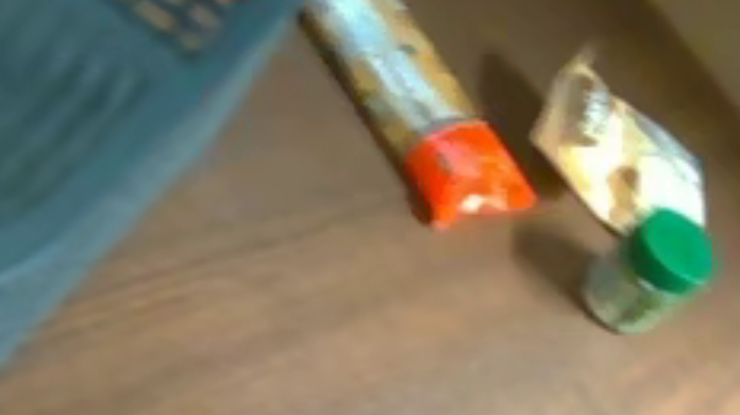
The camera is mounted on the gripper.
Query: If the picture stays fixed, which way must the frame move to put the beige snack packet at (620, 161) in the centre, right or left?
Result: right
Query: If we cropped this photo down to only its right half, would the green jar still be in it?
Result: yes
Query: If a gradient fades the image to black at its top edge, which of the beige snack packet at (620, 161) or the green jar would be dimmed more?
Result: the beige snack packet
Query: If the image centre were the origin and the x-axis pointed right, would the green jar's x value be negative or positive?
Result: positive
